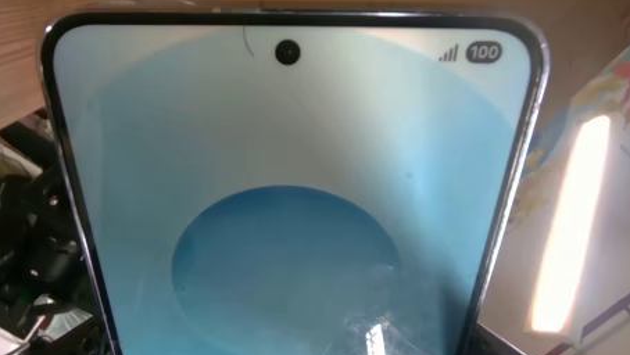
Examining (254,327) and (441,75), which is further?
(254,327)

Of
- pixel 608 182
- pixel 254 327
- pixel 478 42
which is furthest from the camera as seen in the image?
pixel 608 182

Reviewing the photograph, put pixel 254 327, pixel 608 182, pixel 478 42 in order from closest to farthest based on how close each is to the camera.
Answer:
1. pixel 478 42
2. pixel 254 327
3. pixel 608 182

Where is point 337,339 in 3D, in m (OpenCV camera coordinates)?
(0.004, 0.031, 0.087)

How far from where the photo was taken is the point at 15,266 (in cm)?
43.1

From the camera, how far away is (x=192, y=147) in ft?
0.229

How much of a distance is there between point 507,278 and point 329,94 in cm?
283.5

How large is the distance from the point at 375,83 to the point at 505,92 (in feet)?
0.061

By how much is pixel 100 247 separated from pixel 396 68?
58 mm

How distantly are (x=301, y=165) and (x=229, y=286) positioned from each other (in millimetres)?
27

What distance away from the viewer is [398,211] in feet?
0.247

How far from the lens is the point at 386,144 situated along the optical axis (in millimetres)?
70

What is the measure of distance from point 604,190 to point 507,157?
2434 millimetres

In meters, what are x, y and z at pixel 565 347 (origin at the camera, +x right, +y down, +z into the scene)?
(1.292, 0.881, 2.388)

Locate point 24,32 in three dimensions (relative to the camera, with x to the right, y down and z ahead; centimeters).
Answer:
(-35.1, -17.5, 52.0)

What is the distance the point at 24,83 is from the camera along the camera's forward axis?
0.615m

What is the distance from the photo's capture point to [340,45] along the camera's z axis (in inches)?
2.50

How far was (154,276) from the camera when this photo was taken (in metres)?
0.080

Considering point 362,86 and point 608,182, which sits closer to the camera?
point 362,86

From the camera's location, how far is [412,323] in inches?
3.37

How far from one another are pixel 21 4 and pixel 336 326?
555 millimetres

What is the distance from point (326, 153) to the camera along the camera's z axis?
7.0 centimetres

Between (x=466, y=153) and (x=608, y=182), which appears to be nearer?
(x=466, y=153)
